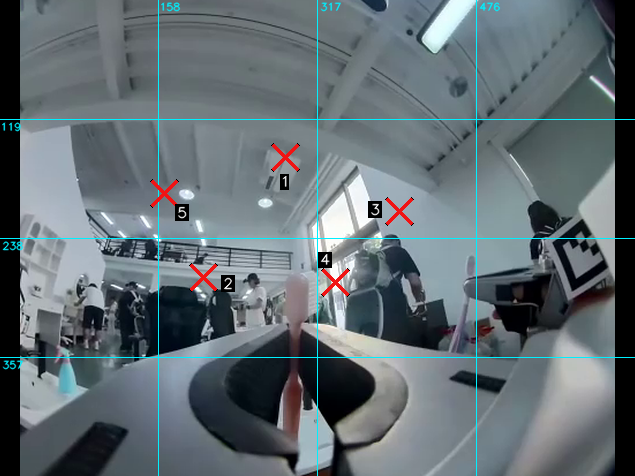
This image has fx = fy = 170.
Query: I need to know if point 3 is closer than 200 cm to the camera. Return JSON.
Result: {"value": false}
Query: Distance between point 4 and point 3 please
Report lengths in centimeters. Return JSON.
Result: {"value_cm": 308}
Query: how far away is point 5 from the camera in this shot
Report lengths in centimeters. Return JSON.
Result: {"value_cm": 576}
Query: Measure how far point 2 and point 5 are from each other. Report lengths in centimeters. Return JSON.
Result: {"value_cm": 418}
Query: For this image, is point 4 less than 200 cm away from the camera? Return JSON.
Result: {"value": false}
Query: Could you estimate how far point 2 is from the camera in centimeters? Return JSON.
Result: {"value_cm": 572}
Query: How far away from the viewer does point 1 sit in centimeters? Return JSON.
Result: {"value_cm": 514}
